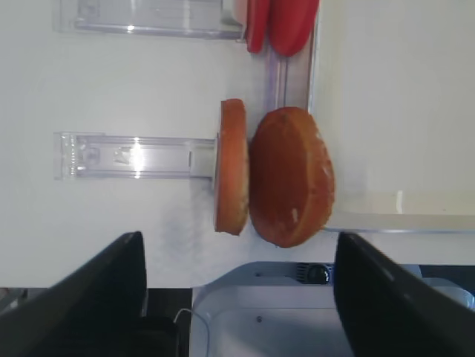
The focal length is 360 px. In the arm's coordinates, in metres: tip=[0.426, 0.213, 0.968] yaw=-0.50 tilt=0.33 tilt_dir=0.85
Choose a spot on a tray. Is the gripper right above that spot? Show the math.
Tray: pixel (391, 98)
Where the gripper would land: (227, 203)
Gap right in the image ~ 0.146 m
Gap up in the image ~ 0.073 m
Image right, in the arm's axes = (cos(yaw), sin(yaw)) = (cos(-0.50), sin(-0.50)) = (0.878, -0.479)
Image up, in the arm's axes = (-sin(yaw), cos(yaw)) = (0.479, 0.878)
Move = gap right * image right + gap up * image up = 0.146 * (0.878, -0.479) + 0.073 * (0.479, 0.878) = (0.163, -0.006) m
Goal = tip + move = (0.426, 0.213) + (0.163, -0.006) = (0.589, 0.207) m
Distance to move = sqrt(0.163**2 + (-0.006)**2) = 0.163 m
Lined up (within 0.02 m)? 0.163 >= 0.02, so no
